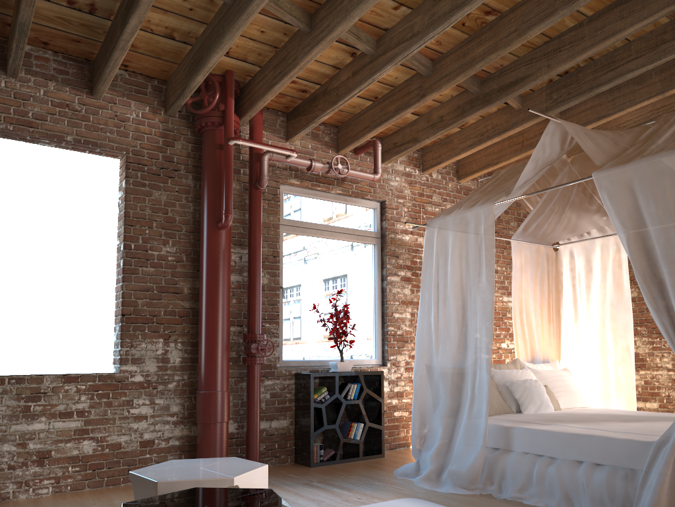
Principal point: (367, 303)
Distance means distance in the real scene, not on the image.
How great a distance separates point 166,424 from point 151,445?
0.20 metres

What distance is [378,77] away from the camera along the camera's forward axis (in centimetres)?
458

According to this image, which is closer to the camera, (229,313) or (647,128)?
(647,128)

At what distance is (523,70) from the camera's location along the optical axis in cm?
484

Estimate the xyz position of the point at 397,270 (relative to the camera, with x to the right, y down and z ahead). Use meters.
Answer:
(0.34, -0.36, 6.39)

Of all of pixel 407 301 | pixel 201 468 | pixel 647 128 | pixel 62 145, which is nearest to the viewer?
pixel 201 468

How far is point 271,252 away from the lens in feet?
18.1

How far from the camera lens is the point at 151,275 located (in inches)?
190

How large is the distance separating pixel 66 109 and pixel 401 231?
3420 mm

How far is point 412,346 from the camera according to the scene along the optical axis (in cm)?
643

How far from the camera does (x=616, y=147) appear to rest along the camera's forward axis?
156 inches

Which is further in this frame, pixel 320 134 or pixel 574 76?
pixel 320 134

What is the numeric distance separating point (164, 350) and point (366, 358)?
215cm

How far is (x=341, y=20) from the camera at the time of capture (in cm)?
387

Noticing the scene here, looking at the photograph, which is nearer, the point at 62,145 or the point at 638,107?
the point at 62,145

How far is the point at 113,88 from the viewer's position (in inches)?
188

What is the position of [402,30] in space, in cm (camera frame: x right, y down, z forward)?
(26, -201, 428)

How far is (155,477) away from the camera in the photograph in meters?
2.46

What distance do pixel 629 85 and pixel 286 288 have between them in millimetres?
3691

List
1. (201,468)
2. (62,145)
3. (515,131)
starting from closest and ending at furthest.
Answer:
(201,468) < (62,145) < (515,131)

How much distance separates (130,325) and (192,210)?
1.13m

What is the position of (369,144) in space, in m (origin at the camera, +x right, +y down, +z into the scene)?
(0.02, -1.63, 5.94)

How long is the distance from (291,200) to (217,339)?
1.72 metres
